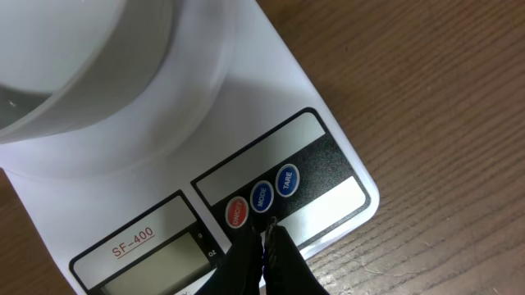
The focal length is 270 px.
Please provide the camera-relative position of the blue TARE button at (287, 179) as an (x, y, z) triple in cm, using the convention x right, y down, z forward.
[1.1, 1.5, 12.6]
